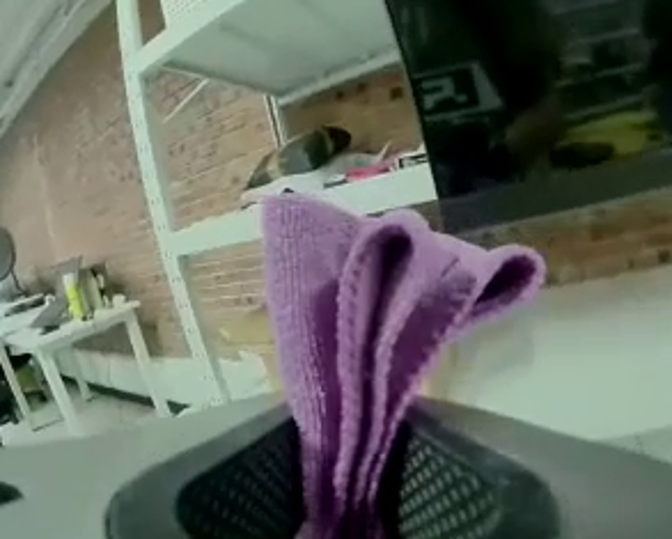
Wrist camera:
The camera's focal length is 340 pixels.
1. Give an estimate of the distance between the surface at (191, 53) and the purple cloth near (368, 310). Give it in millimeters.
Approx. 829 millimeters.
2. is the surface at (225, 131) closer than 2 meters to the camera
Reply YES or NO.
YES.
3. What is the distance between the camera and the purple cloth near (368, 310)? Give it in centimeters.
Approx. 8.3 centimeters.
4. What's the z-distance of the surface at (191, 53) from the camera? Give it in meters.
Approx. 0.659 meters.
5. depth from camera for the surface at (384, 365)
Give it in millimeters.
Approx. 81 millimeters.
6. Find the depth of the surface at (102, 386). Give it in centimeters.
Approx. 243.6 centimeters.
